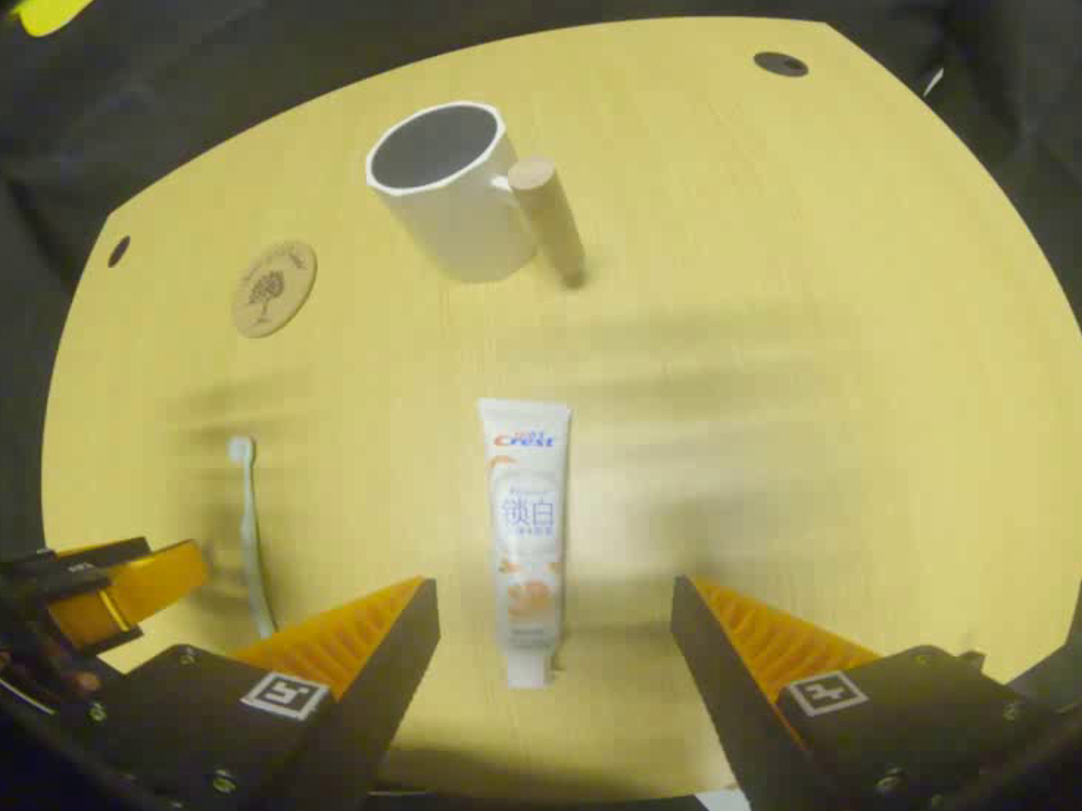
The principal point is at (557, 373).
Find the toothpaste in the camera frame (x right, y forward, z up) and report its coordinates in centimetres. Answer: (-1.5, 21.6, -8.5)
Give the cup's coordinates in the camera frame, in centimetres, with axes x right, y forward, z up. Answer: (-5.3, 21.4, 10.3)
